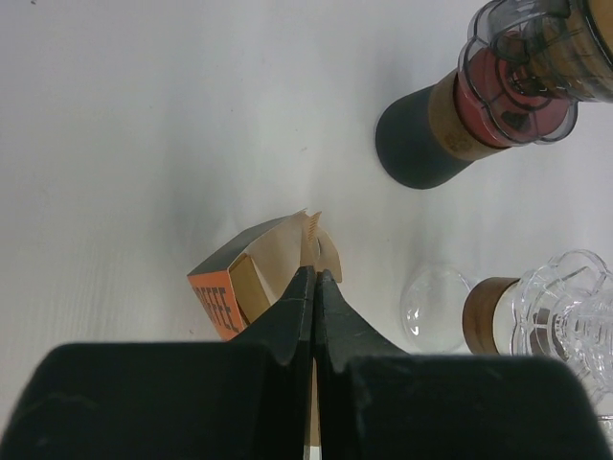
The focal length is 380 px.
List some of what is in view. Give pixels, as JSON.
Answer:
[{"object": "orange box", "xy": [218, 300]}, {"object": "thin brown paper sheet", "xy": [310, 233]}]

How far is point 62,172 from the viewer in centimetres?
27.7

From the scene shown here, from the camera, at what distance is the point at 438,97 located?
0.275 m

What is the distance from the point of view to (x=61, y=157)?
0.910 feet

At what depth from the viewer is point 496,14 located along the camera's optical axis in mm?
172

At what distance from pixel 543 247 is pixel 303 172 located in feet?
0.910

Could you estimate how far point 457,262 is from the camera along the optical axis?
0.369 meters

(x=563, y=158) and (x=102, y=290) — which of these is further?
(x=563, y=158)

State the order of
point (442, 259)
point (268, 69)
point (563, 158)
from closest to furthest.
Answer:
1. point (268, 69)
2. point (442, 259)
3. point (563, 158)

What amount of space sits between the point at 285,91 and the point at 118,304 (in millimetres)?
224

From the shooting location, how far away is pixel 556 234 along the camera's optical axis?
0.409 metres

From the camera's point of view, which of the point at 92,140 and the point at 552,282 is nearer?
the point at 552,282

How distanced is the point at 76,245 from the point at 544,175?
0.460m

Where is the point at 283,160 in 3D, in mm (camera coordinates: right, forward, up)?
(-24, 327, 61)

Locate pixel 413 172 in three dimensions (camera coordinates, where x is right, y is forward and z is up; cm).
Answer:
(9.1, 33.3, 5.2)

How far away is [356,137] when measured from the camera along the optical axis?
13.74 inches

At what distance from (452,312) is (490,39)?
0.840 feet

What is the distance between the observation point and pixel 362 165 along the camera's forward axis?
0.348 metres
